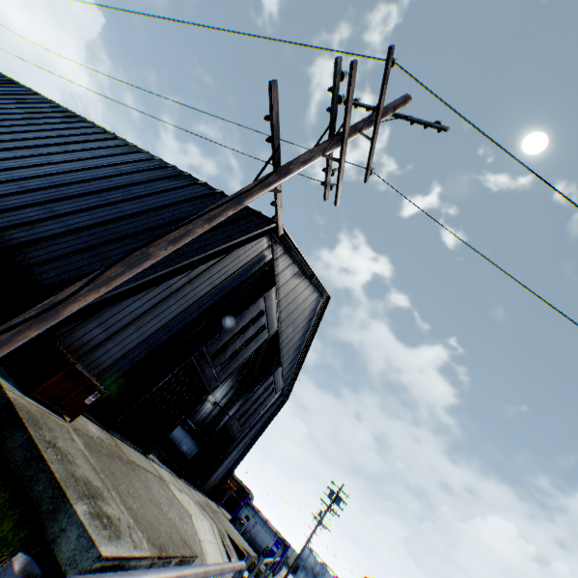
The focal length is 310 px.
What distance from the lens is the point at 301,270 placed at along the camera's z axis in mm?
20138

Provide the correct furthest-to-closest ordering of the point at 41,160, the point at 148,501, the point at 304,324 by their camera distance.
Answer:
the point at 304,324 → the point at 41,160 → the point at 148,501

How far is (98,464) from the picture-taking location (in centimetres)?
875

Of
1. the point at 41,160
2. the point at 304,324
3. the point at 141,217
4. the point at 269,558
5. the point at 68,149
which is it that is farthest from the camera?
the point at 304,324

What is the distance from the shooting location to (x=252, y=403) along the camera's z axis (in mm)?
25837

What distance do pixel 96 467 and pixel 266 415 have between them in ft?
78.2

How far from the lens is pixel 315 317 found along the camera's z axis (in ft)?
89.8

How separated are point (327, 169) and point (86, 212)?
40.2 feet

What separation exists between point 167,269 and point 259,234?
512cm

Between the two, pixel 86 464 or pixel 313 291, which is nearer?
pixel 86 464

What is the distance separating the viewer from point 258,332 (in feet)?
108

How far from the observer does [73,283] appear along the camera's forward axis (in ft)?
33.0

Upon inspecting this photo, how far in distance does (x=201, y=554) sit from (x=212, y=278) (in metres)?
11.8

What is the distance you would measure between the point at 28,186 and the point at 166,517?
15192 mm

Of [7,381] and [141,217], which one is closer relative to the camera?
[7,381]

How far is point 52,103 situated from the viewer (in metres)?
25.3

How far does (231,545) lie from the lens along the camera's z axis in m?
20.6

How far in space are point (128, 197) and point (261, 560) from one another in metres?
14.9

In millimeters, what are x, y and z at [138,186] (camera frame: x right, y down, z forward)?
(-7768, -5290, 15960)

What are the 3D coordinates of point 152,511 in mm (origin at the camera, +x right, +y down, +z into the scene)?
(-4193, 6850, 9741)

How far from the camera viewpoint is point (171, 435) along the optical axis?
29.0 meters

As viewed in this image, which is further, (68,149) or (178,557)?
(68,149)

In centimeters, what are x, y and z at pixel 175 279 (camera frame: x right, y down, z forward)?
(-443, -39, 1209)
